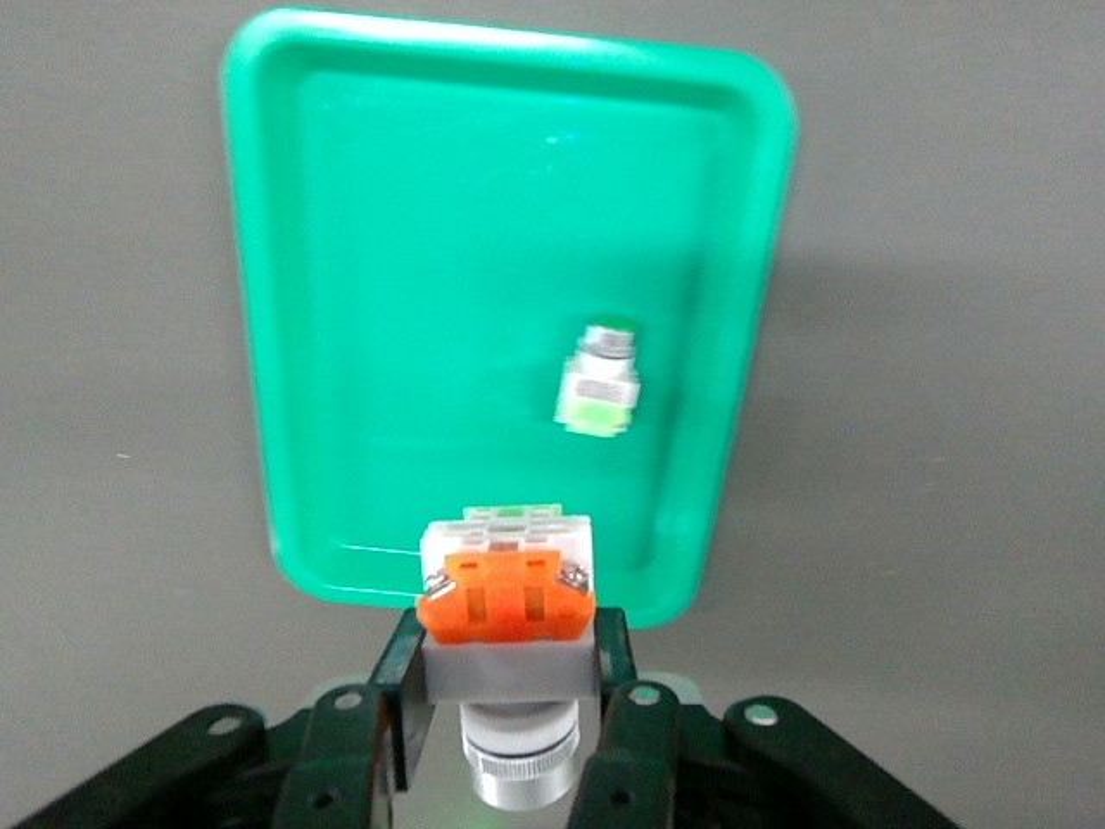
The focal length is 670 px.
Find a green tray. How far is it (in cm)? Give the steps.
Pixel: (458, 194)
Endpoints: (246, 298), (751, 347)
Size in the image = sqrt((751 - 246)^2 + (347 - 298)^2) = 507 px
Real size ≈ 26.3 cm
Depth = focal length * real size / size in the image = 670 * 26.3 / 507 = 34.8 cm
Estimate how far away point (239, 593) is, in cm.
46.4
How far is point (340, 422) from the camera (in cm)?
40.4
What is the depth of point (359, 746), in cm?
10.1
